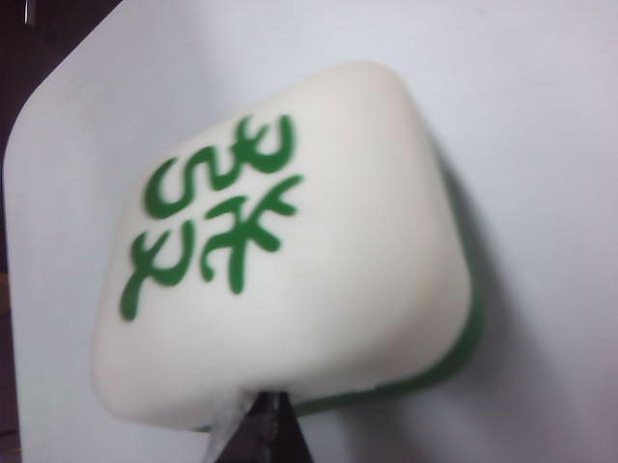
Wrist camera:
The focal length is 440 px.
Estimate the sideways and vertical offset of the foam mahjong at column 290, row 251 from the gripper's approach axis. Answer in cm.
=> 0.3 centimetres right, then 2.4 centimetres up
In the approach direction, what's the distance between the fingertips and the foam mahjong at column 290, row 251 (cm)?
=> 2.2 centimetres
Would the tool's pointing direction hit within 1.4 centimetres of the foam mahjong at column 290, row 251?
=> No
